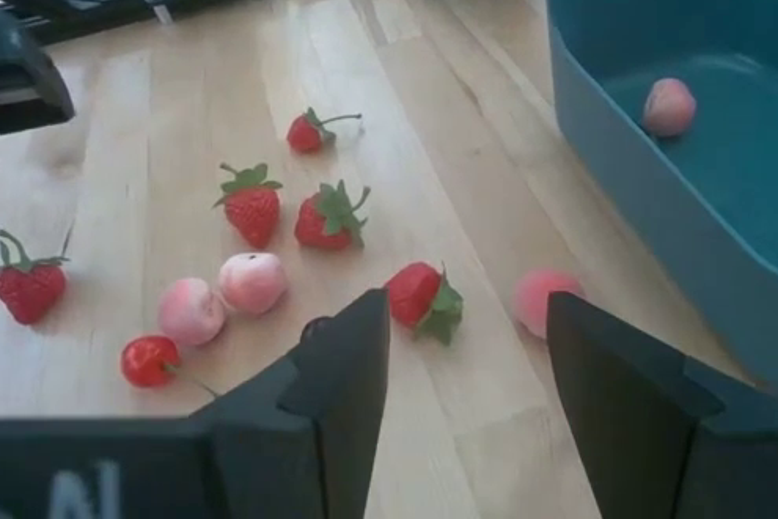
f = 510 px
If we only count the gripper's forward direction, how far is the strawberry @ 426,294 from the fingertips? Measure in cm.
12.2

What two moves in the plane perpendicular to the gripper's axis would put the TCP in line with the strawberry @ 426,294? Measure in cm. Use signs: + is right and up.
[-1.1, -5.9]

